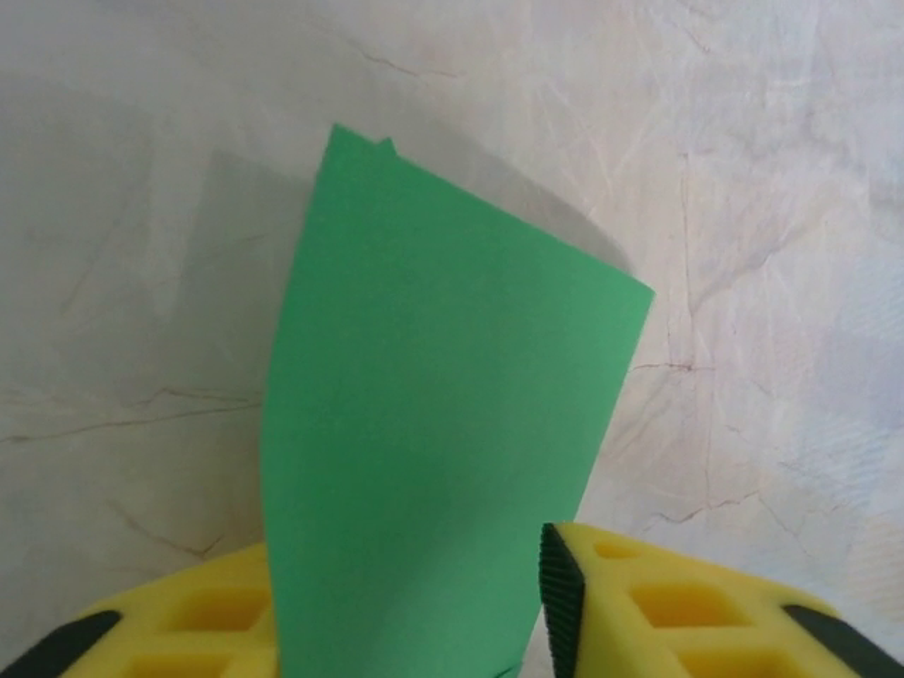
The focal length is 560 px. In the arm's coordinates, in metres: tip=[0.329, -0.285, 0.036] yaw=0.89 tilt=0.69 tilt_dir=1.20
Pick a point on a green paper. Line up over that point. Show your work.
Green paper: at (454, 349)
Going straight down, the gripper lands at: (404, 516)
Gap right in the picture ≈ 0.012 m
Gap up in the picture ≈ 0.030 m
Picture right, in the arm's axes = (cos(yaw), sin(yaw)) = (cos(0.89), sin(0.89)) = (0.629, 0.777)
Picture up, in the arm's axes = (-sin(yaw), cos(yaw)) = (-0.777, 0.629)
Move = gap right × picture right + gap up × picture up = 0.012 × (0.629, 0.777) + 0.030 × (-0.777, 0.629) = (-0.016, 0.028) m
Goal = tip + move = (0.329, -0.285) + (-0.016, 0.028) = (0.313, -0.257) m
Distance to move = √((-0.016)² + 0.028²) = 0.032 m
Already lined up (within 0.02 m)? 0.032 ≥ 0.02, so no
